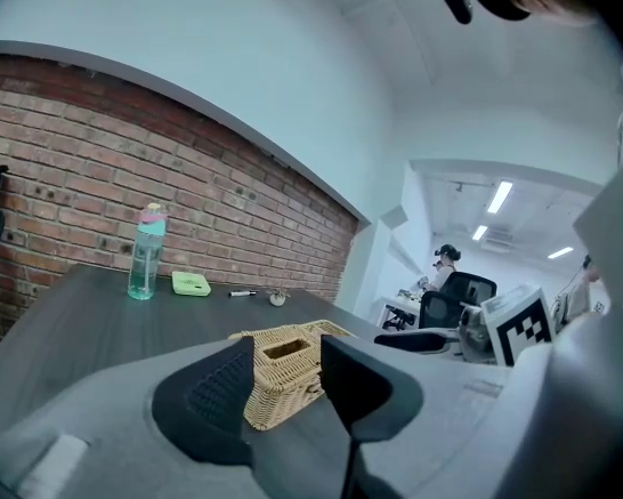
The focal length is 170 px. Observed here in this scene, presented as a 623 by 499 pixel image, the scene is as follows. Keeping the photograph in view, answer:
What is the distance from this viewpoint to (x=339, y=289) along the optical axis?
156.5 centimetres

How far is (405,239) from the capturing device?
2566mm

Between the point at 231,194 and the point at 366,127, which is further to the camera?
the point at 366,127

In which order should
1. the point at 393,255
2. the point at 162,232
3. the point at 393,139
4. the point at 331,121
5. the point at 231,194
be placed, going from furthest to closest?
the point at 393,255
the point at 393,139
the point at 331,121
the point at 231,194
the point at 162,232

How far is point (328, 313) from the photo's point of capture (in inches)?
32.25

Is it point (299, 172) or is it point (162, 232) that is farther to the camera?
point (299, 172)

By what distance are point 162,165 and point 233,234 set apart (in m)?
0.415

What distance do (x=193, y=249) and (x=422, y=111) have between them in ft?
7.661

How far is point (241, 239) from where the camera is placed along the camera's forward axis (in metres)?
0.777

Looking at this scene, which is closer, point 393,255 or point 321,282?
point 321,282

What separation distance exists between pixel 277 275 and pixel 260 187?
1.654 feet

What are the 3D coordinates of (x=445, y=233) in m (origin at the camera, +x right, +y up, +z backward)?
(4.435, 0.531, -5.001)

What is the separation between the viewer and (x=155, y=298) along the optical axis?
1.252ft

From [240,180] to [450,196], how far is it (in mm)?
4260

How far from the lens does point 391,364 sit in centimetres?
5.4

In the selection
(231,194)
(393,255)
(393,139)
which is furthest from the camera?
(393,255)

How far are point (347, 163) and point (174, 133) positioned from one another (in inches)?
38.58

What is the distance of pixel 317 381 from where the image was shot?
240 mm

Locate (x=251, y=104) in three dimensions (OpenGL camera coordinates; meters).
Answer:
(-0.221, 0.576, -0.534)

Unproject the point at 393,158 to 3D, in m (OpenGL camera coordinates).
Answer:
(0.785, 0.860, -1.466)

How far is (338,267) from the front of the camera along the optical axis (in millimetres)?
1491

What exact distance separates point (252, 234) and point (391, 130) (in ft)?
5.979

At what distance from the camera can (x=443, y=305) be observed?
0.831 m
